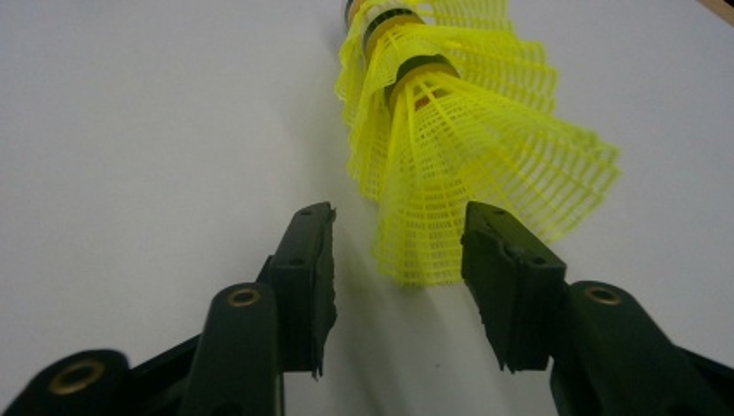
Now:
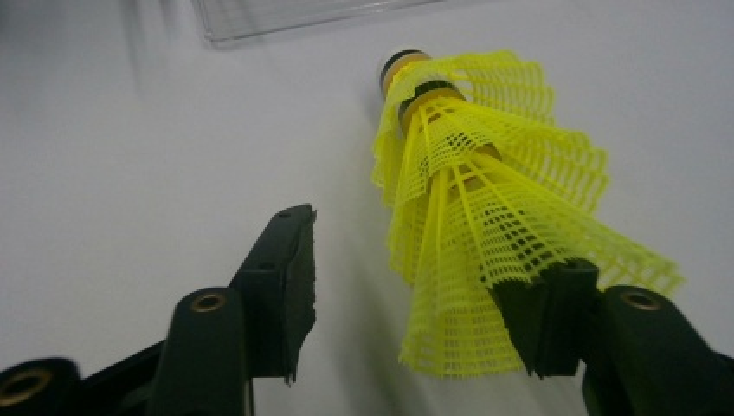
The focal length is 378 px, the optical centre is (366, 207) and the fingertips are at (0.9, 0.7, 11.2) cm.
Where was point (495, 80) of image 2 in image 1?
[454, 0]
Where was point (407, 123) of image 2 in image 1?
[370, 50]
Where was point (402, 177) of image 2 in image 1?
[362, 104]
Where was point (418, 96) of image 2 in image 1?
[380, 23]
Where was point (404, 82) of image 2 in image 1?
[369, 9]
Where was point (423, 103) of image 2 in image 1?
[385, 31]
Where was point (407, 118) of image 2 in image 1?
[371, 45]
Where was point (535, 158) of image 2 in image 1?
[494, 68]
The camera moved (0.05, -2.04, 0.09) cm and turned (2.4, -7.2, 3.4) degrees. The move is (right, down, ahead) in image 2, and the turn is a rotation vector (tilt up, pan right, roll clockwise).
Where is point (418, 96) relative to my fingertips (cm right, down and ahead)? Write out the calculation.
In image 1: (380, 23)
Lens distortion: small
Corrected for the turn = (380, 23) rotated by (-2.4, 7.2, -3.4) degrees = (417, 38)
Disparity in y = 38 - 96 = -58 px
Pixels from centre = 38 - 207 = -169 px
Depth = (focal length × move down - pixels from centre × move ahead) / disparity = (378 × (-2.04) - (-169) × 0.09) / (-58) = (-771.12 - (-15.21)) / (-58) = -755.91 / (-58) = 13.0 cm
Right of the camera = (x - centre x) × depth / focal length = (418 - 366) × 13.0 / 378 = 1.8 cm
Down from the camera = (y - centre y) × depth / focal length = (96 - 207) × 13.0 / 378 = -3.8 cm
From the fingertips = (right, down, depth) - fingertips = (1.8, -3.8, 13.0) - (0.9, 0.7, 11.2) = (0.9, -4.5, 1.8) cm
Would closing now pinch that exact spot? no
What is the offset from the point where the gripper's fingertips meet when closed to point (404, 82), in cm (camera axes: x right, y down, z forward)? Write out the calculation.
In image 1: (369, 9)
Lens distortion: small
Corrected for the turn = (369, 9) rotated by (-2.4, 7.2, -3.4) degrees = (405, 26)
Disparity in y = 26 - 82 = -56 px
Pixels from centre = 26 - 207 = -181 px
Depth = (focal length × move down - pixels from centre × move ahead) / disparity = (378 × (-2.04) - (-181) × 0.09) / (-56) = (-771.12 - (-16.29)) / (-56) = -754.83 / (-56) = 13.5 cm
Right of the camera = (x - centre x) × depth / focal length = (404 - 366) × 13.5 / 378 = 1.4 cm
Down from the camera = (y - centre y) × depth / focal length = (82 - 207) × 13.5 / 378 = -4.5 cm
From the fingertips = (right, down, depth) - fingertips = (1.4, -4.5, 13.5) - (0.9, 0.7, 11.2) = (0.5, -5.2, 2.3) cm
Would closing now pinch that exact spot? no
